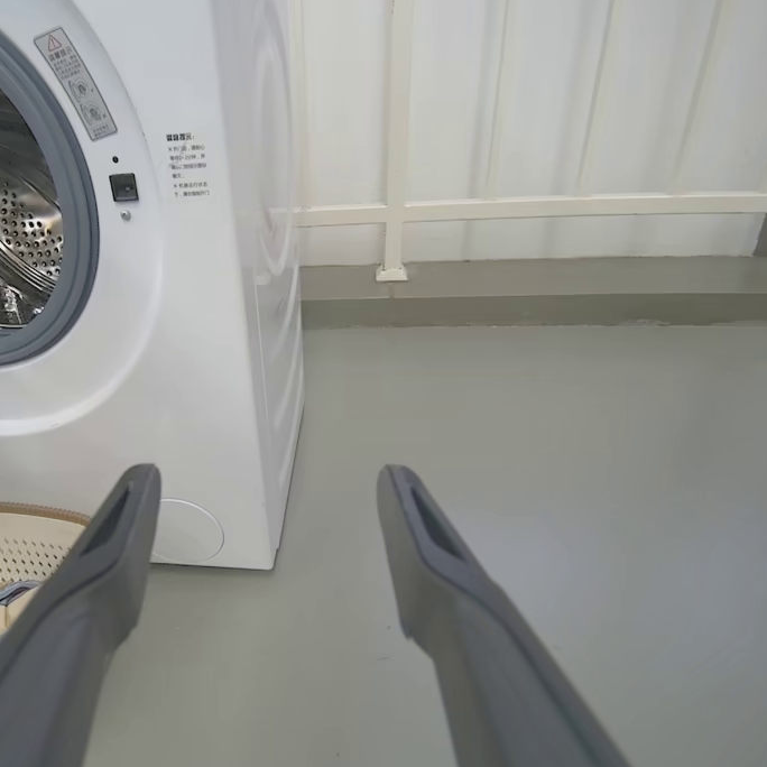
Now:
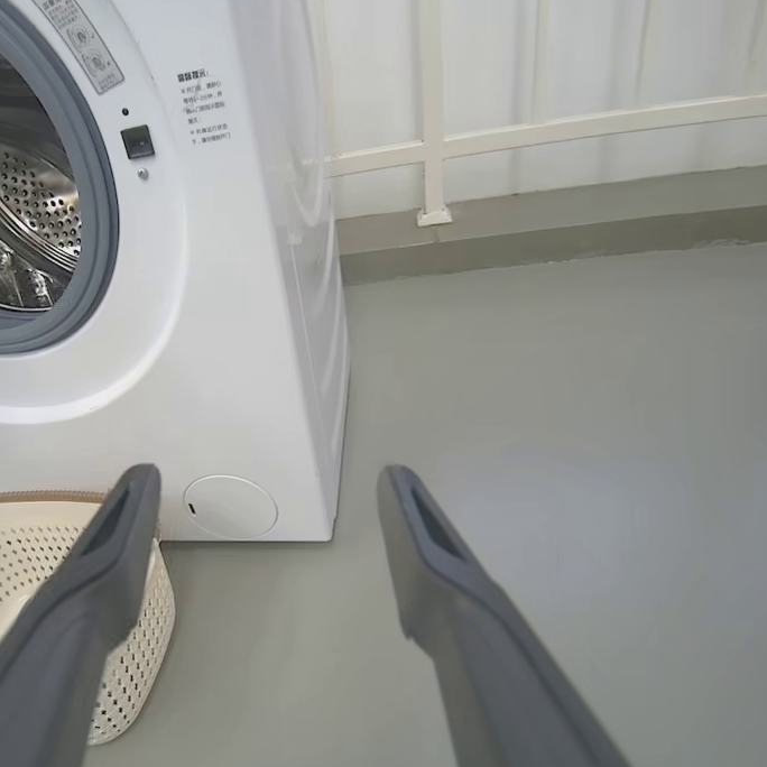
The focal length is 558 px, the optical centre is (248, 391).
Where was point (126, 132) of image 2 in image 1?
[114, 177]
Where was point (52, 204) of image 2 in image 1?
[30, 225]
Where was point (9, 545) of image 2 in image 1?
out of view
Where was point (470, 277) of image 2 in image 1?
[419, 332]
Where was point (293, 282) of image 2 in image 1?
[254, 326]
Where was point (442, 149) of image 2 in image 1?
[402, 213]
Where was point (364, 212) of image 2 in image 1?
[328, 262]
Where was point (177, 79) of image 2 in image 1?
[166, 138]
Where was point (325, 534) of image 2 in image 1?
[268, 563]
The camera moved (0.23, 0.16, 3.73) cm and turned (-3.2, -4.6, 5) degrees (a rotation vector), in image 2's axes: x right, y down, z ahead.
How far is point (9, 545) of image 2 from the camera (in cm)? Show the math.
Match in image 1: out of view, so can't triangulate
Estimated depth ≈ 65.3 cm
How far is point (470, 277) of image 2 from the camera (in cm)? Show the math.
Match in image 1: (419, 332)
Lens distortion: small
With the camera's turn undone = (419, 332) rotated by (3.2, 4.6, -5) degrees = (464, 281)
Disparity in x = 464 - 470 = -6 px, too small to triangulate
Estimated depth ≈ 110.2 cm
